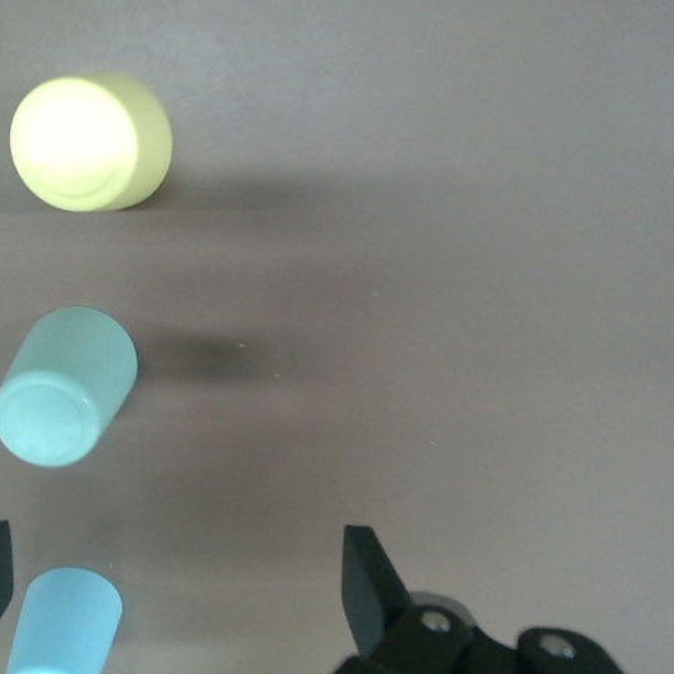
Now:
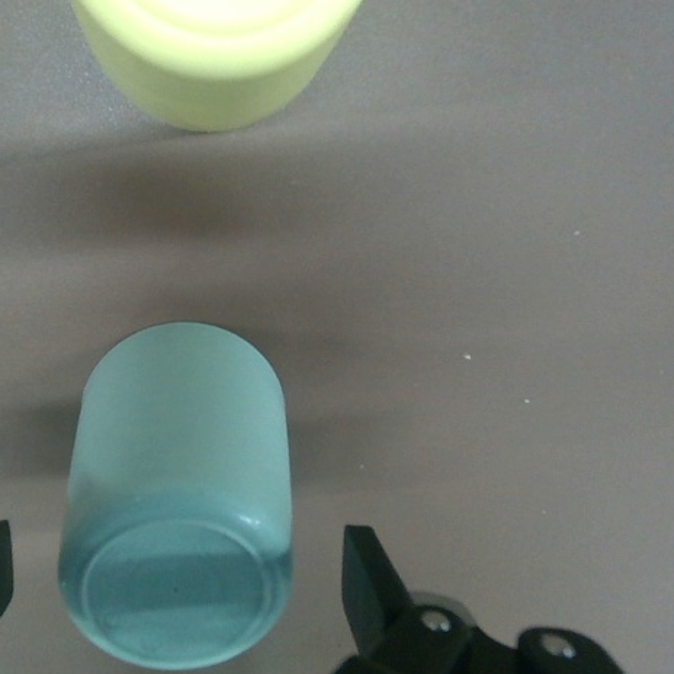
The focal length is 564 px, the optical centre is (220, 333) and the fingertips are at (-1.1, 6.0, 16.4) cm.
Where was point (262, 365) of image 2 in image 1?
[123, 339]
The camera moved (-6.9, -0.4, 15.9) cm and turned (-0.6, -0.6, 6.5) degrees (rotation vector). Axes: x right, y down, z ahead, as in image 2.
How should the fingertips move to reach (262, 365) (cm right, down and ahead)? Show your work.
Same point in image 1: (123, 339)
Lens distortion: small
With the camera's turn undone = (123, 339) rotated by (0.6, 0.6, -6.5) degrees = (130, 344)
Shift in x = 130 − 262 = -132 px
Pixels from centre = 130 − 220 = -90 px
Depth = (focal length × move right − pixels from centre × move ahead) ÷ shift = (564 × (-6.9) − (-90) × 15.9) ÷ (-132) = (-3891.6 − (-1431)) ÷ (-132) = -2460.6 ÷ (-132) = 18.6 cm
Right of the camera = (x − centre x) × depth ÷ focal length = (262 − 220) × 18.6 ÷ 564 = 1.4 cm
Down from the camera = (y − centre y) × depth ÷ focal length = (365 − 333) × 18.6 ÷ 564 = 1.1 cm
Offset = (right, down, depth) − fingertips = (1.4, 1.1, 18.6) − (-1.1, 6.0, 16.4) = (2.5, -4.9, 2.2) cm
Between the fingers? no
